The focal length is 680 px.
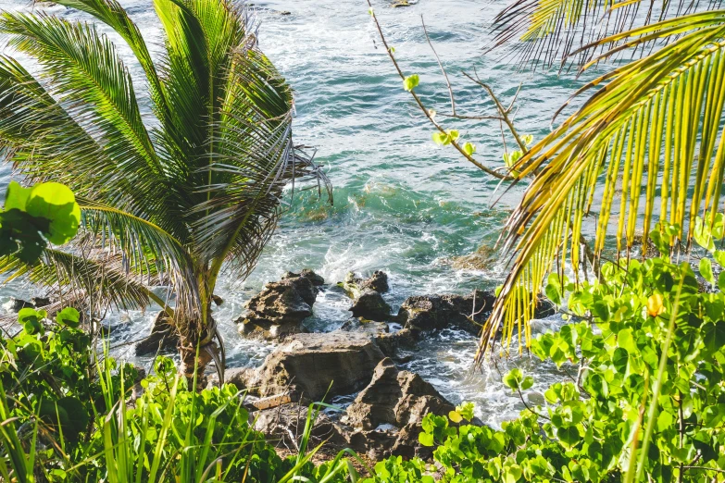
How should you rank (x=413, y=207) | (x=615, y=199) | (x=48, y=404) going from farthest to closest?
(x=413, y=207) > (x=615, y=199) > (x=48, y=404)

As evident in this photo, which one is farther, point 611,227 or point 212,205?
point 611,227

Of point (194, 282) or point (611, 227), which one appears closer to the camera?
point (194, 282)

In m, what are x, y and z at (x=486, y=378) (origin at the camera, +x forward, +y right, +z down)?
(9.15, 1.66, 1.84)

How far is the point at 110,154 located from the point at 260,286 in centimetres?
655

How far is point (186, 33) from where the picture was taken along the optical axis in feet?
21.6

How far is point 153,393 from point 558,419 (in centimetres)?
197

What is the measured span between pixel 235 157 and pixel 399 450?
3.26m

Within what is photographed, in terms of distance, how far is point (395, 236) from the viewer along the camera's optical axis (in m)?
14.3

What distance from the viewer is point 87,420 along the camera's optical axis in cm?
260

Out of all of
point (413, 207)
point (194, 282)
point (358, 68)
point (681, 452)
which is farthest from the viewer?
point (358, 68)

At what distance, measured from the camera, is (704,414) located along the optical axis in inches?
86.2

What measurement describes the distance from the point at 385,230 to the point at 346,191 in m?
1.98

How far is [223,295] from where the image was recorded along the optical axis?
12.6 metres

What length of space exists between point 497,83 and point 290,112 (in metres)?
16.1

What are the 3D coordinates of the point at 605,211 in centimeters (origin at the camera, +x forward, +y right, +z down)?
(239, 85, -10)

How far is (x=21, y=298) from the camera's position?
12.5m

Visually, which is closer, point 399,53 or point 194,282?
point 194,282

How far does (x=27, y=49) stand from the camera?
6.31m

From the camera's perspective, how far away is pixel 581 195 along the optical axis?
91.0 inches

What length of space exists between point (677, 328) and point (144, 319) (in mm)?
10968

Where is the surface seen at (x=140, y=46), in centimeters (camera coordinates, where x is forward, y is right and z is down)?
(667, -217, -190)

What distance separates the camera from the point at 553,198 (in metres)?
2.28
